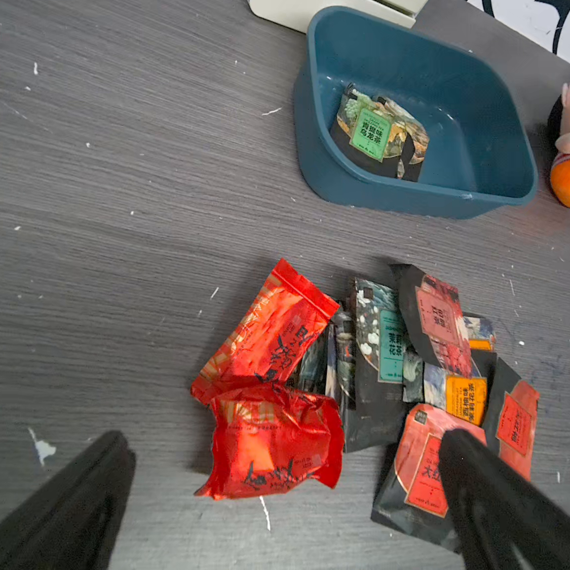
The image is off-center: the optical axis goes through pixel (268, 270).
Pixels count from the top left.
Q1. Using the camera axes x right, y up, z backward, what are the x, y, z coordinates of the red-labelled sachet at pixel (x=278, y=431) in metres?
A1. (0.002, -0.094, -0.201)

